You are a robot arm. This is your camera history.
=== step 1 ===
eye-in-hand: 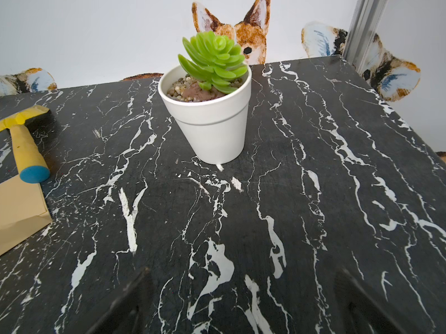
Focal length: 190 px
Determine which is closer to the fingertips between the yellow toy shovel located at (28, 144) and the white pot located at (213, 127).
white pot
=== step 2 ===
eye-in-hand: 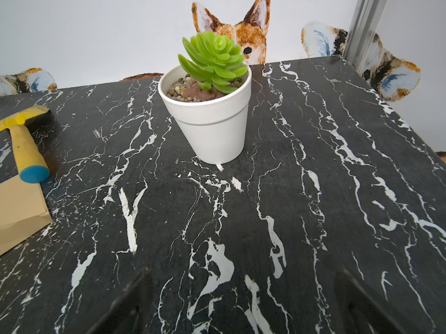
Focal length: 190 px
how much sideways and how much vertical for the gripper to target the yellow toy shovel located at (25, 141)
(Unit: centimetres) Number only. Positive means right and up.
[-27.8, +1.1]
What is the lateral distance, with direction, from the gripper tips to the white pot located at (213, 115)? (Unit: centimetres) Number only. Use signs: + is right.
-2.9
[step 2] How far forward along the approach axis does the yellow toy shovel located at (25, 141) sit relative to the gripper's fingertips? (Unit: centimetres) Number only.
16.1
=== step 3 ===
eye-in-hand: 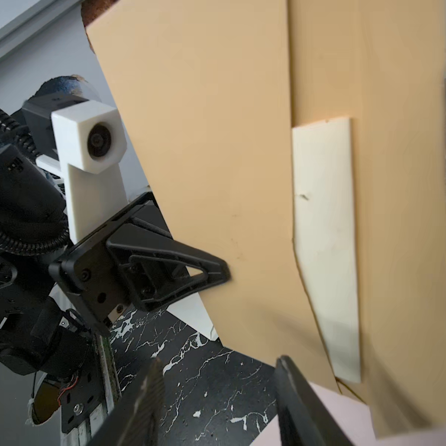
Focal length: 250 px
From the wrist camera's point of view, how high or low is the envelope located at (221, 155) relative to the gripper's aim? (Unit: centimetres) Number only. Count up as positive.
+6.4
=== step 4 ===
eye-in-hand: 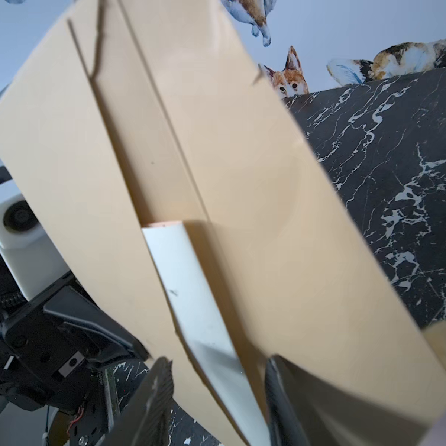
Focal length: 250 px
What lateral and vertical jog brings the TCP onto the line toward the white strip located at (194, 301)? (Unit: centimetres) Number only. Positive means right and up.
[-1.0, +2.2]
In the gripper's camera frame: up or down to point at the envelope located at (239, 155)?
up
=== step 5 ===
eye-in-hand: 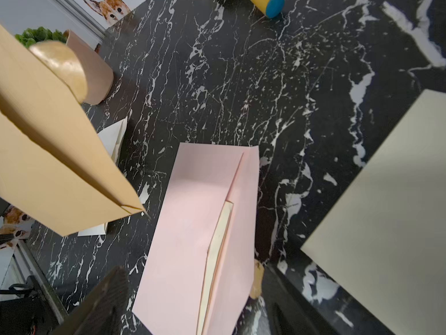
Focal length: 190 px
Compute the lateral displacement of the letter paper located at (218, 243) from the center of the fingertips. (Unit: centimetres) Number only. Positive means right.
+2.3
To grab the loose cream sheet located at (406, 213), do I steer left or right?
right
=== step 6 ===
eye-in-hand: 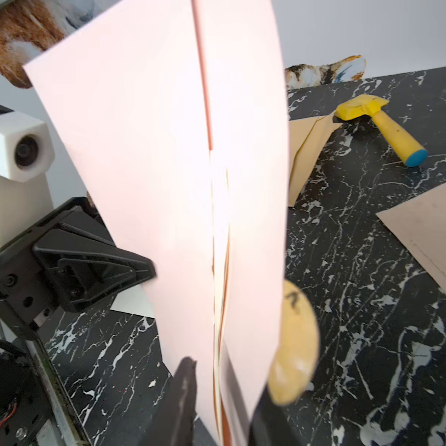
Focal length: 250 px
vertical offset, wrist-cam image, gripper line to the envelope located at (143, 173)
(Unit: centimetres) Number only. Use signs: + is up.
+5.1
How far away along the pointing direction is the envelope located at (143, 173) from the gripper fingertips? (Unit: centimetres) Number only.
7.1
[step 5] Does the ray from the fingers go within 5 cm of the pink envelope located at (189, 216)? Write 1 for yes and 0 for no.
0
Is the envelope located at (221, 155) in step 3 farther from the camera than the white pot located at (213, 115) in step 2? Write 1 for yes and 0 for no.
0
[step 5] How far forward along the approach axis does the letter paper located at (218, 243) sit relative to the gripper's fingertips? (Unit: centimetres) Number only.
8.7
